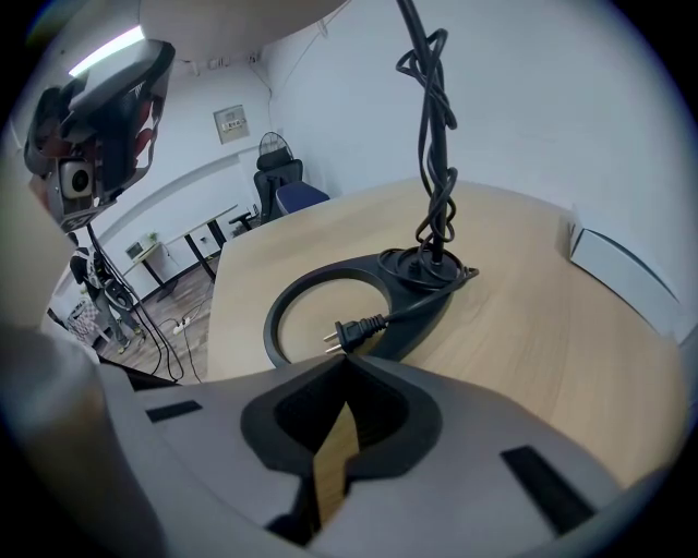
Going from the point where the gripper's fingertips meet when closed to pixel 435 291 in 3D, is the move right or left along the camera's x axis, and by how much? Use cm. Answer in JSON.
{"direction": "right", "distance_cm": 8.7}

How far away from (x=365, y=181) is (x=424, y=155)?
578 mm

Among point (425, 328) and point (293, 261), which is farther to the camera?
point (293, 261)

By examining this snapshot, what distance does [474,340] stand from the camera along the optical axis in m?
0.12

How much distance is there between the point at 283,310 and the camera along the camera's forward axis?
0.18 meters

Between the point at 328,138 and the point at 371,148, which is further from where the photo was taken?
the point at 328,138

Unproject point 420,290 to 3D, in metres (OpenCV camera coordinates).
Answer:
(0.068, 0.015, 0.151)

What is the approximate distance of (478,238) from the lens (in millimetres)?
244

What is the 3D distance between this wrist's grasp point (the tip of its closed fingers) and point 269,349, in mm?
70

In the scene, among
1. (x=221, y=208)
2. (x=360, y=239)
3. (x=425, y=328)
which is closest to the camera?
(x=425, y=328)

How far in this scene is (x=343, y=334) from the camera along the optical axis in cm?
13.2

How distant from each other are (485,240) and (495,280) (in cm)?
11.1

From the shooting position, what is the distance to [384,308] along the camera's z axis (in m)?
0.16

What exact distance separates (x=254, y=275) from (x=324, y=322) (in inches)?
7.00

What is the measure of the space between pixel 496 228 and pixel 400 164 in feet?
2.80

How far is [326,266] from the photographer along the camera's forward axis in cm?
21.4

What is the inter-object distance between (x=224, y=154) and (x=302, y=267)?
295.9 cm

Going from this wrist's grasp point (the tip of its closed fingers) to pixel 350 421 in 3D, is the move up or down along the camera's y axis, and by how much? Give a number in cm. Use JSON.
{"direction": "down", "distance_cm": 5.1}

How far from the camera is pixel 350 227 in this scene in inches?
13.82

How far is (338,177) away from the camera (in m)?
1.49

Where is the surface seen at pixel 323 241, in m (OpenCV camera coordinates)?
(-0.052, -0.067, 0.317)

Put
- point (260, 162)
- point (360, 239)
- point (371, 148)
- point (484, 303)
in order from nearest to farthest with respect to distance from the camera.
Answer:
point (484, 303) < point (360, 239) < point (371, 148) < point (260, 162)

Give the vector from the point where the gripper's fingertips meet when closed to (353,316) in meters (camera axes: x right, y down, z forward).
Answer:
(0.011, -0.011, 0.056)

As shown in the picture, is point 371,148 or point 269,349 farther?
point 371,148

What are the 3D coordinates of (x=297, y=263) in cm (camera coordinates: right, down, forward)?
(-8.8, -2.0, 26.8)

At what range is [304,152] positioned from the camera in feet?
5.80
